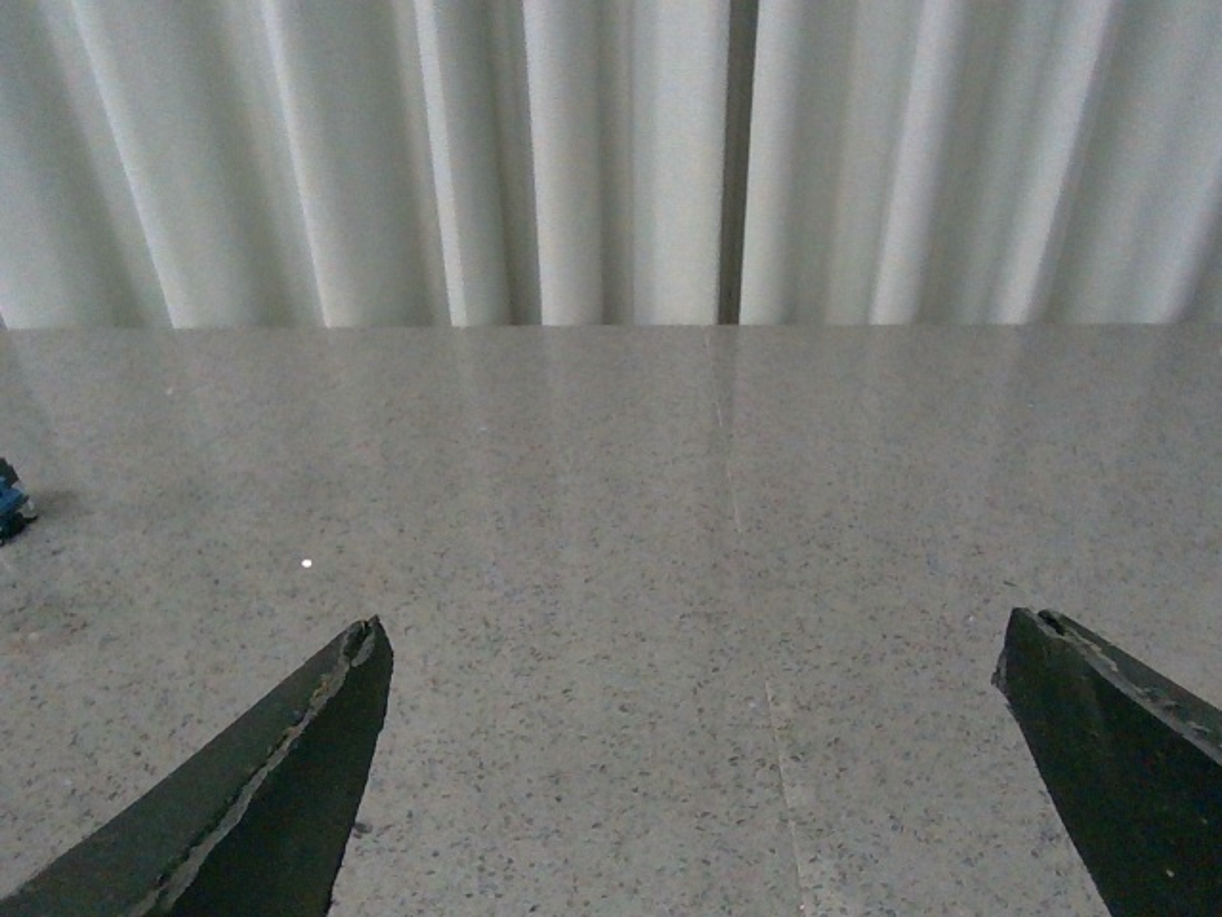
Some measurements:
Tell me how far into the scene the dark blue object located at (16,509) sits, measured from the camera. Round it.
Approximately 39 centimetres.

